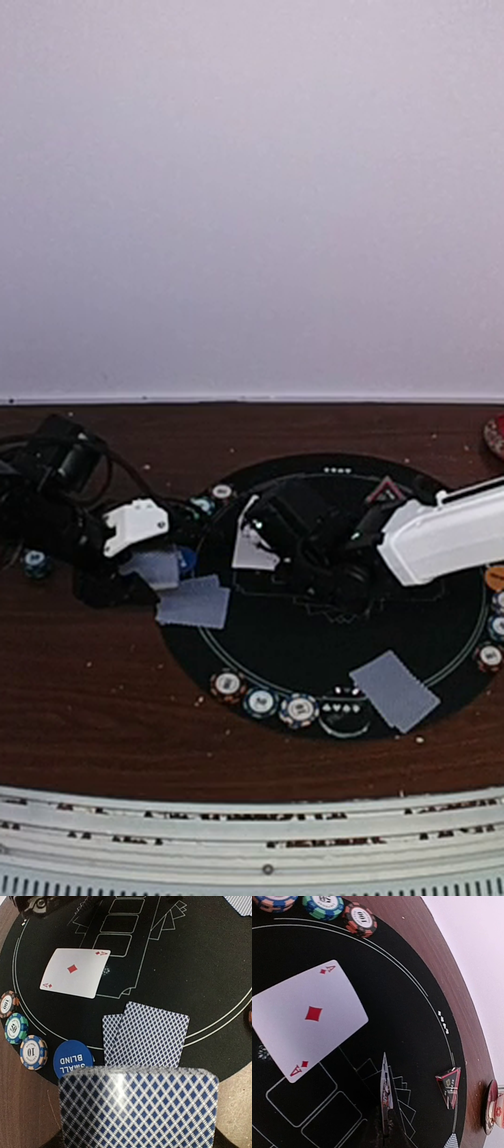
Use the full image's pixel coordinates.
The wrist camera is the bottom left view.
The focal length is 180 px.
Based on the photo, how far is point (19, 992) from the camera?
22.1cm

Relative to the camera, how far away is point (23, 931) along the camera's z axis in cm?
25.6

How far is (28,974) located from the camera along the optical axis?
0.735ft

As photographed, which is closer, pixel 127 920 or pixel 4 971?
pixel 127 920

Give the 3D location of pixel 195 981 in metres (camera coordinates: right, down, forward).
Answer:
(0.070, -0.042, 0.166)

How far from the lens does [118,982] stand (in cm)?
18.6

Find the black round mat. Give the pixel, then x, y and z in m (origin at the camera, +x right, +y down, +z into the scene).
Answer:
[211, 984], at (0.086, -0.038, 0.162)

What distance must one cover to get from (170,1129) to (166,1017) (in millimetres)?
120

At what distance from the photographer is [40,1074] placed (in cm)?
18.5

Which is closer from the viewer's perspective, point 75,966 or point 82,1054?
point 82,1054

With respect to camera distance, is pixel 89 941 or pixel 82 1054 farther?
pixel 89 941

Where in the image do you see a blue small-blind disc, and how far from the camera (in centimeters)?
(72,1059), 17.5 centimeters

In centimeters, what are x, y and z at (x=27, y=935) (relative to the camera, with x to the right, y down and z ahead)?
(-17.1, -14.8, 24.9)

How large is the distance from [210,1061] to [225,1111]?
5.3 cm

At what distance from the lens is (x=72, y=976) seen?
201 mm

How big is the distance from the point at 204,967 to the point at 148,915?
0.100 m

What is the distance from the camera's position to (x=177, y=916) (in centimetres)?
18.8

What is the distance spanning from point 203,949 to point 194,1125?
0.178 meters

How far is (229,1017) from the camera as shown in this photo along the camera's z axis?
15.1 cm
